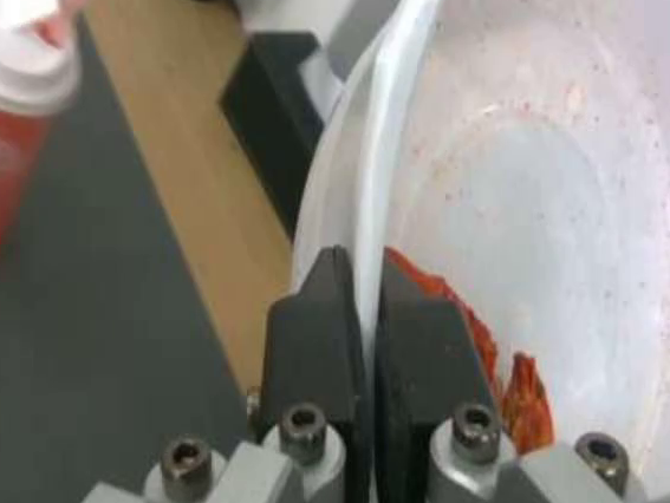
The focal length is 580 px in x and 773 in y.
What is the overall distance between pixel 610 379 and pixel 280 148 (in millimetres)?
540

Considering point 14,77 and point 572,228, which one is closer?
point 572,228

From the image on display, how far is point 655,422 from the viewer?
0.230 m

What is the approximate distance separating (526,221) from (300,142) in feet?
1.668

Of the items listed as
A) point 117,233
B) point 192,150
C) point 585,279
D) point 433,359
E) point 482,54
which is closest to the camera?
point 433,359

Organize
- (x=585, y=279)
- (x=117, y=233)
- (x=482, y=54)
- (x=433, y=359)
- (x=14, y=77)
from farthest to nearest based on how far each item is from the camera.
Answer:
1. (x=117, y=233)
2. (x=14, y=77)
3. (x=585, y=279)
4. (x=482, y=54)
5. (x=433, y=359)

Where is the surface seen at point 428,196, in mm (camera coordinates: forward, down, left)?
(195, -14, -31)

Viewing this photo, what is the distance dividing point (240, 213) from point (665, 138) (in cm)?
53.6

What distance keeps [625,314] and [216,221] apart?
0.507 metres

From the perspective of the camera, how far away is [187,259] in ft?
2.014

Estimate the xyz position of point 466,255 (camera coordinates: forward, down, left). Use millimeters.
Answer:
(205, 1, -46)

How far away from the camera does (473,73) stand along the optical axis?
0.192 metres

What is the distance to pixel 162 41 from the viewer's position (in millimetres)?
746

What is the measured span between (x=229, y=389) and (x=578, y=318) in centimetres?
41.3

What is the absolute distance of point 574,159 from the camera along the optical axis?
215 millimetres

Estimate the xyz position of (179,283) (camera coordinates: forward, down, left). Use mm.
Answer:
(591, 25, 164)

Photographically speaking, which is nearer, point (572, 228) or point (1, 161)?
point (572, 228)

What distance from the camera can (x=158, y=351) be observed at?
1.778 feet

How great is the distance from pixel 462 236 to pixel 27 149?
1.071 feet

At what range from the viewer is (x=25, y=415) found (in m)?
0.440

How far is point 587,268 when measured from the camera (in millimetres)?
223

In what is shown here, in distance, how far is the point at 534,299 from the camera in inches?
8.53

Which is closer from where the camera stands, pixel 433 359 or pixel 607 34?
pixel 433 359
